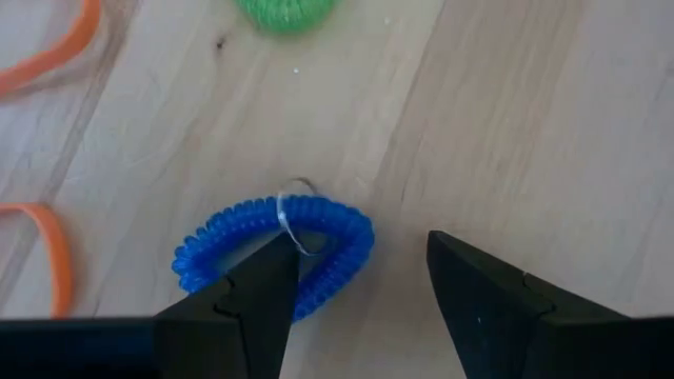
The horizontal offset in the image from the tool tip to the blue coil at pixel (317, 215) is 16 mm left.
